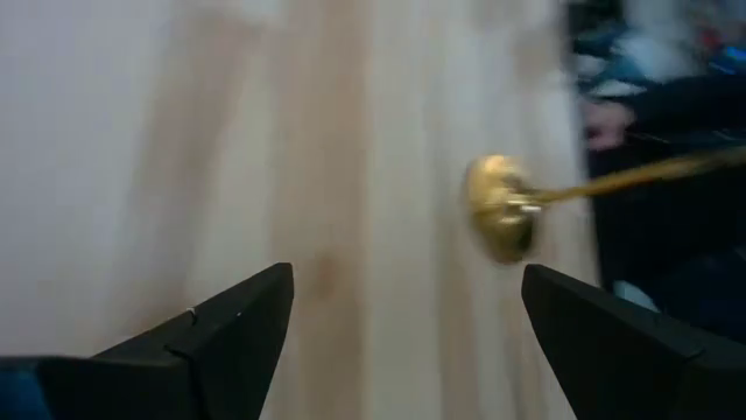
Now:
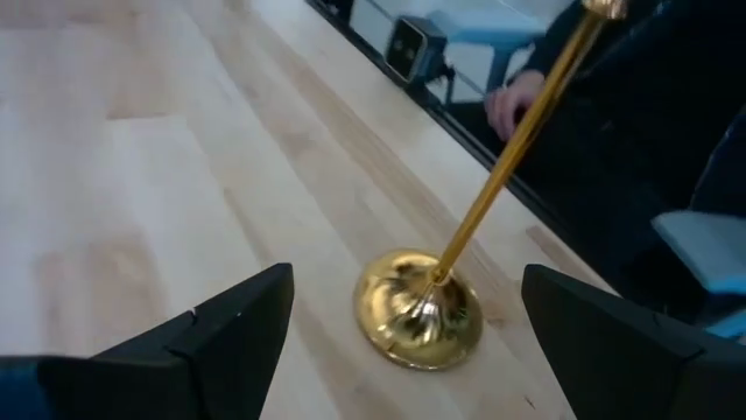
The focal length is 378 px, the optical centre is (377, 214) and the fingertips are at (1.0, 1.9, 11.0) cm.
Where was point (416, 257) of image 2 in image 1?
[521, 175]
